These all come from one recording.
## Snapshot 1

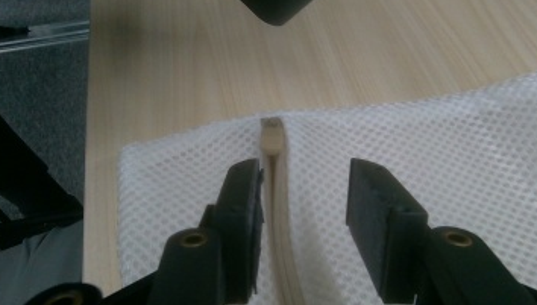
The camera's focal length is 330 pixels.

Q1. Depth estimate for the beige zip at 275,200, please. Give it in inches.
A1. 5.9

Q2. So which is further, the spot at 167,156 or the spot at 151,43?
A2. spot at 151,43

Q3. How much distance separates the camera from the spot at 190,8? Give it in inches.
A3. 8.8

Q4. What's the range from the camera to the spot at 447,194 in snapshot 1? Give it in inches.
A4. 6.0

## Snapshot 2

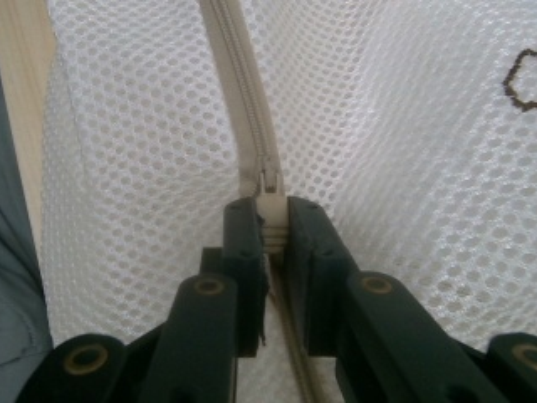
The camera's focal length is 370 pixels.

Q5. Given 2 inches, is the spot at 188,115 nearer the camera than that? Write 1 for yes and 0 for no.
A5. 0

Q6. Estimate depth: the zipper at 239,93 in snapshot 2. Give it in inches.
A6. 4.0

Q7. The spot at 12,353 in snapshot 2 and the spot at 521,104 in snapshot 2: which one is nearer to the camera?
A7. spot at 521,104 in snapshot 2

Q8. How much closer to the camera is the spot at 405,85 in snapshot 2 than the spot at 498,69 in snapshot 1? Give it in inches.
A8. 2.4

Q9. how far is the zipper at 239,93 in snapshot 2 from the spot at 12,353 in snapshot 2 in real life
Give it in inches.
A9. 7.2

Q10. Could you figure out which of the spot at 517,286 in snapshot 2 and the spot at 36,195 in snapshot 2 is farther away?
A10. spot at 36,195 in snapshot 2

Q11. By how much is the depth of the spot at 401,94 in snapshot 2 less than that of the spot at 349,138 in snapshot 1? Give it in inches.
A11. 1.4

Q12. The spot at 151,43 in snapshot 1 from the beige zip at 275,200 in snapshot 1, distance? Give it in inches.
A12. 5.2

